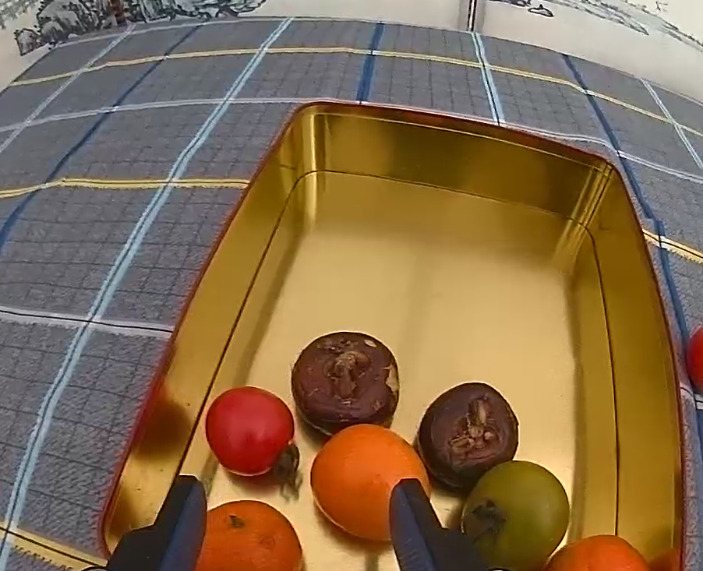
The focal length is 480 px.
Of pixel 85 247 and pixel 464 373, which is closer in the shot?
pixel 464 373

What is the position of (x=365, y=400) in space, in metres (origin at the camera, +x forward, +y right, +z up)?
(0.163, 0.005, -0.040)

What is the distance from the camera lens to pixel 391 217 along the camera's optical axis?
0.26 metres

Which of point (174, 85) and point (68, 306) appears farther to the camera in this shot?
point (174, 85)

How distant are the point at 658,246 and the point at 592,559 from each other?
0.708 ft

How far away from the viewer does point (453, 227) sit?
0.25m

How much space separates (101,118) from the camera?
1.129 feet

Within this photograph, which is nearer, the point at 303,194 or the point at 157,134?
the point at 303,194

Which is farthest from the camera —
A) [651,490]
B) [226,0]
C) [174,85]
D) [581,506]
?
[226,0]

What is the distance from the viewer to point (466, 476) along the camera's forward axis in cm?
15.3

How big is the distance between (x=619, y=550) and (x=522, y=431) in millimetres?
70

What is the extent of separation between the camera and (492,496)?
0.438 ft

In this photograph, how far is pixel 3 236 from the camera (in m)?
0.25

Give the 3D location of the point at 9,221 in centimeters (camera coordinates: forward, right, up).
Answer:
(26.2, -22.6, 5.3)

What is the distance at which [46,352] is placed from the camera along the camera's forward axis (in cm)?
19.8

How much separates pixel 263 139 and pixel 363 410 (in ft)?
0.71

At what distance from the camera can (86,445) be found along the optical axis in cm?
16.7

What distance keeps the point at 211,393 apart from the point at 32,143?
0.31 m

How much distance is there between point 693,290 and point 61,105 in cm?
52.4

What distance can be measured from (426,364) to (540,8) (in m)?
0.58

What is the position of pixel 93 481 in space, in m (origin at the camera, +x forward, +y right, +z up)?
(0.158, -0.102, -0.075)

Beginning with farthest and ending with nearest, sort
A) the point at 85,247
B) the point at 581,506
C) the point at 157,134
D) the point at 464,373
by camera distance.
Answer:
the point at 157,134
the point at 85,247
the point at 464,373
the point at 581,506

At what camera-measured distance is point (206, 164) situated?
0.29 meters
